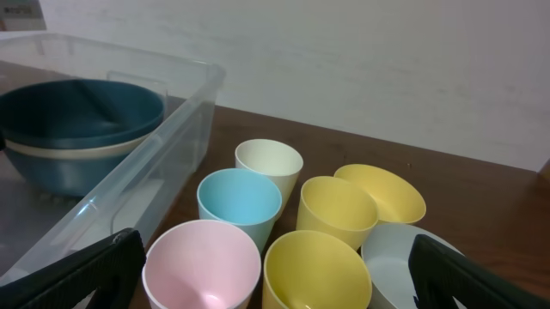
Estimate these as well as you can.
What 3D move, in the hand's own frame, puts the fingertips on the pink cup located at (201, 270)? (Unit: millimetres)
The fingertips will meet the pink cup located at (201, 270) after a gripper-frame move of 61 mm to the left, 119 mm down and 102 mm forward.
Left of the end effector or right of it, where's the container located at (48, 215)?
The answer is left.
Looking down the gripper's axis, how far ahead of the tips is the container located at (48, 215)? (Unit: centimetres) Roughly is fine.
About 16 cm along the axis.
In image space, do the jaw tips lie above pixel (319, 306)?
Yes.
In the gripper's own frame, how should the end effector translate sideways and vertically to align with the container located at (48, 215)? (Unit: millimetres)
Aligning the claw with the container located at (48, 215) in the gripper's frame takes 237 mm to the left and 110 mm down.
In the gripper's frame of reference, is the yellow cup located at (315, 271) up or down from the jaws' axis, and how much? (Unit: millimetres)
For the arm to point straight at the yellow cup located at (315, 271), its up/down shift in the gripper's frame is 121 mm down.
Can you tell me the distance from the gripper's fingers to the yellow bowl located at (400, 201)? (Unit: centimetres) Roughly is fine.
approx 35 cm
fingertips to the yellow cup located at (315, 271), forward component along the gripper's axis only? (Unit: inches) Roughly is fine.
4 in from the fingertips.
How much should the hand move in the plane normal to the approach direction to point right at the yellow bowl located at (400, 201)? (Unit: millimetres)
Move the gripper 178 mm to the right and 152 mm down.
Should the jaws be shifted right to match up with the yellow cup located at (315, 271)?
Yes.
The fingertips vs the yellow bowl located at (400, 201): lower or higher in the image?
In the image, the fingertips appear lower than the yellow bowl located at (400, 201).
